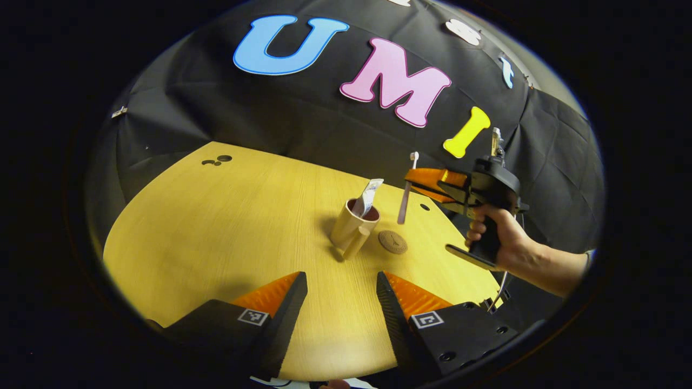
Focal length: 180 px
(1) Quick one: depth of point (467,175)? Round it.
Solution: Roughly 20 cm
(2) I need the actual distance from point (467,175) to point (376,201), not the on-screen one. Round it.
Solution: Roughly 40 cm
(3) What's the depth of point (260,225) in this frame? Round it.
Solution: Roughly 33 cm
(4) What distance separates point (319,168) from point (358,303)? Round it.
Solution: Roughly 55 cm
